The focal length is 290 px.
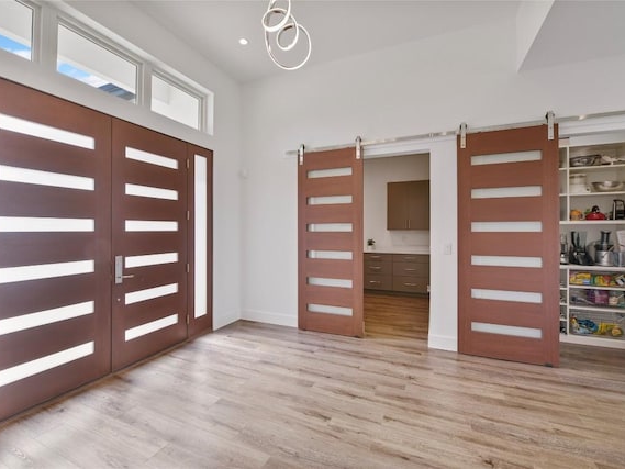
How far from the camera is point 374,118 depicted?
3.81 metres

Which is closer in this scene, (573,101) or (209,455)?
(209,455)

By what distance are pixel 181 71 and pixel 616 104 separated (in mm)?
4661

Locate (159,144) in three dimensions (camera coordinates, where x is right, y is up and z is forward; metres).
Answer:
(-1.73, 1.02, 3.26)

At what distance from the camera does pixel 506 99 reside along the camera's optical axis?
128 inches

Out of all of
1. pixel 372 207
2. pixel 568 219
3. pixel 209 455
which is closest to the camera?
pixel 209 455

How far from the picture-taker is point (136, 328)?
3.04m

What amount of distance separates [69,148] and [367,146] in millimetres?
3151

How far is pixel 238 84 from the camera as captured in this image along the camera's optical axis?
4585mm

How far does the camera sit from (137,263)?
3.04m

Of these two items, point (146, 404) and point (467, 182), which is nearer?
point (146, 404)

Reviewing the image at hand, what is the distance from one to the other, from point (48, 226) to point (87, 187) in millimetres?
458

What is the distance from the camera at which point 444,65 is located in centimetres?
349

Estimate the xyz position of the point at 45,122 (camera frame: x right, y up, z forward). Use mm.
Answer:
(-2145, 899, 2286)

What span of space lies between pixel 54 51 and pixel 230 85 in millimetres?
2334

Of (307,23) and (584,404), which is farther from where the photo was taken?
(307,23)

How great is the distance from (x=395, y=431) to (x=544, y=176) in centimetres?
286

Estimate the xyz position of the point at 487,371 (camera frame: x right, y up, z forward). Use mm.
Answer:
(1733, -1366, 2944)

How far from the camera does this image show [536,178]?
3096 mm

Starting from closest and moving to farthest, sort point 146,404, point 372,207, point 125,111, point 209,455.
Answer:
point 209,455
point 146,404
point 125,111
point 372,207

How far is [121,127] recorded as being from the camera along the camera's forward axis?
2.84 m

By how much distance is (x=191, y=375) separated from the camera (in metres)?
2.80

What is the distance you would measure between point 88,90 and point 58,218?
118 cm
